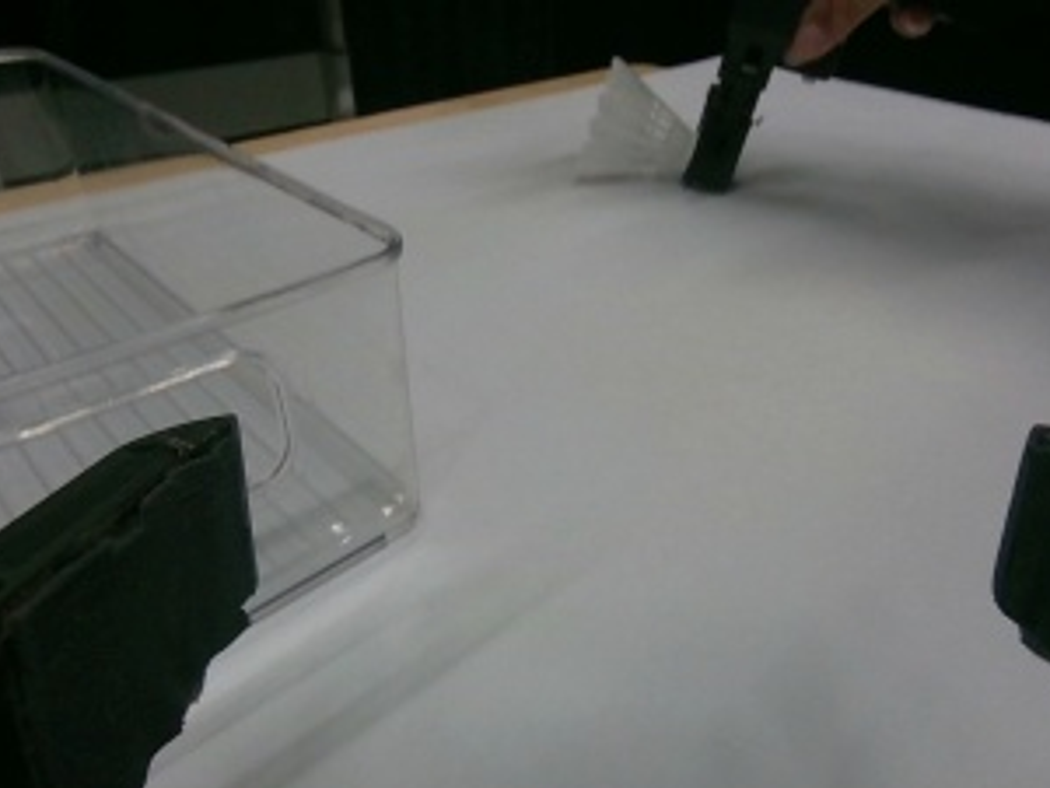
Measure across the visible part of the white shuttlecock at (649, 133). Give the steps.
Physical size: about 5.2 cm
Edge pixels: (597, 116), (690, 147)
Apparent size = sqrt((690 - 597)^2 + (147 - 116)^2) = 98 px
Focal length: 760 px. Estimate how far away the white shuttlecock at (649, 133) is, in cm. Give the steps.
Depth = focal length * physical size / apparent size = 760 * 5.2 / 98 = 40.3 cm
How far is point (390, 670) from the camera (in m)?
0.168
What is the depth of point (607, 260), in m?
0.339
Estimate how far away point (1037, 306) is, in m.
0.314
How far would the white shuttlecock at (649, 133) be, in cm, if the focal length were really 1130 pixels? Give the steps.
Depth = focal length * physical size / apparent size = 1130 * 5.2 / 98 = 60.0 cm
